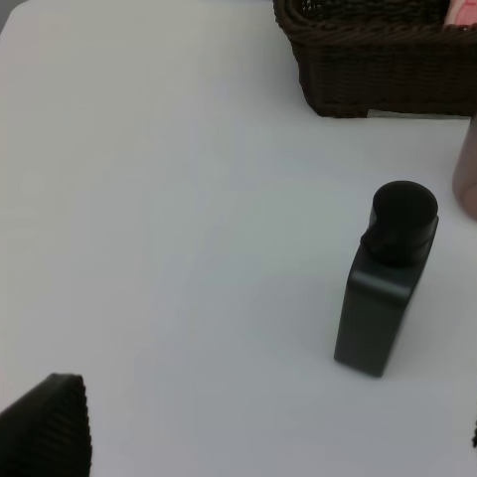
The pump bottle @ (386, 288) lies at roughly 311 millimeters from the camera.
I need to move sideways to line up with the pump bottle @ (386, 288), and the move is 60 millimeters right.
